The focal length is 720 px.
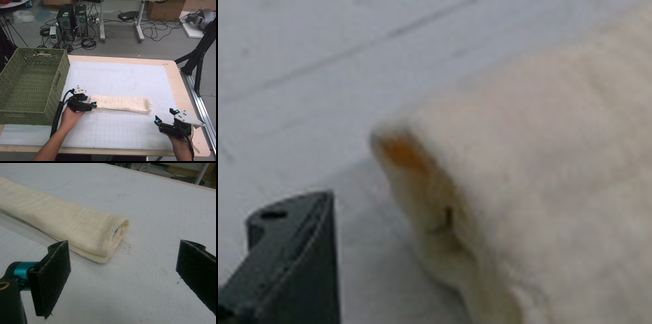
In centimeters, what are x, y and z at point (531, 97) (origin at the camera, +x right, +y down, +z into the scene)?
(1.5, -1.0, 11.5)

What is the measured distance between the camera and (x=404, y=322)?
0.122 metres

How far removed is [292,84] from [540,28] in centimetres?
5.8

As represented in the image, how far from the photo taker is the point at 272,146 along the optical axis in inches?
5.49

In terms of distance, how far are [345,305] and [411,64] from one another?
0.057 metres

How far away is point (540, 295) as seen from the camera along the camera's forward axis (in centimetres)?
9.2

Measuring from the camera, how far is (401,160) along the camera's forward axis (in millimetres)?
108

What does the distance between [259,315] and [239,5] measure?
10.8 centimetres

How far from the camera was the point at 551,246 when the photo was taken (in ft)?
0.313

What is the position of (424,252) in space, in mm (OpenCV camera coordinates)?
(-2, 17, 129)

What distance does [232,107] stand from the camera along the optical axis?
0.144 m

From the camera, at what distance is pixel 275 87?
148 millimetres

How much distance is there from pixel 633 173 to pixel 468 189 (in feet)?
0.099

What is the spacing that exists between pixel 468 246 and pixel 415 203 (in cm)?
1.3

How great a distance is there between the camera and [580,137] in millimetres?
121

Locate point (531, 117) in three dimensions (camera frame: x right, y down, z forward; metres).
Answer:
(0.014, -0.007, 0.108)

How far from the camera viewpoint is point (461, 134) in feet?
0.331
